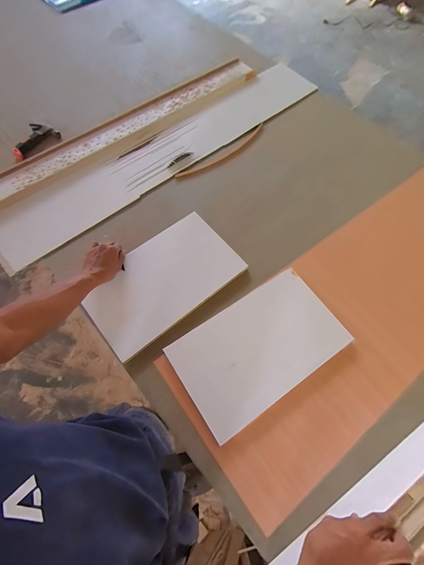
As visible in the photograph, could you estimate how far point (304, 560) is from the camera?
356mm

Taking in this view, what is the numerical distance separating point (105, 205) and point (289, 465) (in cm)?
83.6

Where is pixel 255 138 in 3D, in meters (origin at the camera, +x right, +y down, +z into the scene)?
(0.150, -0.499, 0.927)

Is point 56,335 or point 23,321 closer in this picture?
point 23,321

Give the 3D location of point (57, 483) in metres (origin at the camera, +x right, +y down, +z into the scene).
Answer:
(-0.145, 0.189, 0.251)

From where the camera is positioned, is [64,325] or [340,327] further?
[64,325]

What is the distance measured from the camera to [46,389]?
126.3cm

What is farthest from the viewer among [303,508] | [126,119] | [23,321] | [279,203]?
[126,119]

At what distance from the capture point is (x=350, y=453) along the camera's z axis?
56.6 centimetres

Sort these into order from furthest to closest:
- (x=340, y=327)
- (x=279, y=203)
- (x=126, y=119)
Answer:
(x=126, y=119) > (x=279, y=203) > (x=340, y=327)

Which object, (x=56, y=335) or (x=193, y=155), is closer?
(x=193, y=155)

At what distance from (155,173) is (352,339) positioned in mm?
743

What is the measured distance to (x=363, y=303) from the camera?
634mm

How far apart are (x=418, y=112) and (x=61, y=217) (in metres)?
2.458

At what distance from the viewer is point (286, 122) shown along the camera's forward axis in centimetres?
95.8

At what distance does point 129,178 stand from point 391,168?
2.701 feet

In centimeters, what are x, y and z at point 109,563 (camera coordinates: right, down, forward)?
(-10.0, 27.6, 26.2)

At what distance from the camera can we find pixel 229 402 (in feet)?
1.946

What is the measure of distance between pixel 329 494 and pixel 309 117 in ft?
3.625

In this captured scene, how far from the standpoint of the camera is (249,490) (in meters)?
0.535

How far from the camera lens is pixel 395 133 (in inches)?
77.77

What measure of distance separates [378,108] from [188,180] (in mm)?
2019

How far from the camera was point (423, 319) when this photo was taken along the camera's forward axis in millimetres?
584
